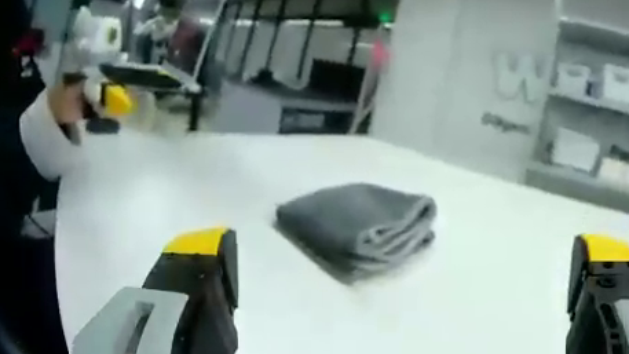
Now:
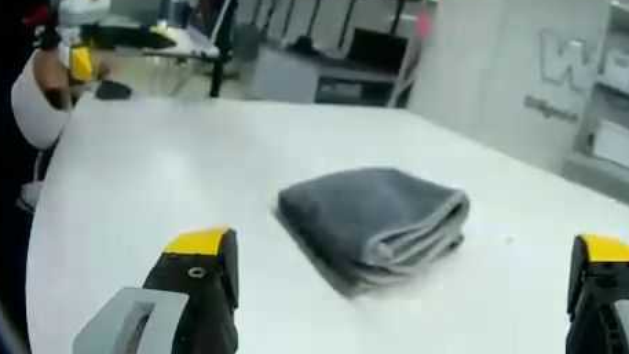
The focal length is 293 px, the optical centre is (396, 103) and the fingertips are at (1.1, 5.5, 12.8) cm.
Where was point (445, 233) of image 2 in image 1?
[418, 230]
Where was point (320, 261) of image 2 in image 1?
[318, 258]
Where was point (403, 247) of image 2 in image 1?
[386, 240]
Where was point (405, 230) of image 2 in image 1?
[386, 227]
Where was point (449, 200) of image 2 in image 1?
[418, 203]
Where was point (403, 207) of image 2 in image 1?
[382, 210]
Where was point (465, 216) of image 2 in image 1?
[434, 216]
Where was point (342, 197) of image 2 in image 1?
[331, 205]
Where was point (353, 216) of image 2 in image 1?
[342, 219]
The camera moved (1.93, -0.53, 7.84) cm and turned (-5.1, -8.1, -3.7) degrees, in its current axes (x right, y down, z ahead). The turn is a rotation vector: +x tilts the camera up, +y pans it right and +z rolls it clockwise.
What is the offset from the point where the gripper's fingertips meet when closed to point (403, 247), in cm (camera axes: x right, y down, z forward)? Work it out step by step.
Match in image 1: (386, 240)
Lens distortion: large, but it mostly cancels out here
Without the rotation = (386, 240) rotated by (5.1, 8.1, 3.7) degrees = (419, 210)
Parallax in y = 210 − 247 = -37 px
Pixels from centre = 210 − 103 = 107 px
Depth = (focal length × move down − pixels from centre × move ahead) / parallax = (293 × (-0.53) − 107 × 7.84) / (-37) = (-155.29 − 838.88) / (-37) = -994.17 / (-37) = 26.9 cm
Right of the camera ≈ 0.8 cm
Down from the camera ≈ 14.5 cm
Offset = (right, down, depth) − fingertips = (0.8, 14.5, 26.9) − (1.1, 5.5, 12.8) = (-0.3, 9.0, 14.1) cm
Between the fingers? no
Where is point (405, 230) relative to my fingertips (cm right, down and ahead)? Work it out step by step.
Match in image 1: (386, 227)
Lens distortion: small
Without the rotation = (386, 227) rotated by (5.1, 8.1, 3.7) degrees = (420, 198)
Parallax in y = 198 − 230 = -32 px
Pixels from centre = 198 − 103 = 95 px
Depth = (focal length × move down − pixels from centre × move ahead) / parallax = (293 × (-0.53) − 95 × 7.84) / (-32) = (-155.29 − 744.8) / (-32) = -900.09 / (-32) = 28.1 cm
Right of the camera ≈ 0.9 cm
Down from the camera ≈ 13.1 cm
Offset = (right, down, depth) − fingertips = (0.9, 13.1, 28.1) − (1.1, 5.5, 12.8) = (-0.2, 7.6, 15.3) cm
Between the fingers? no
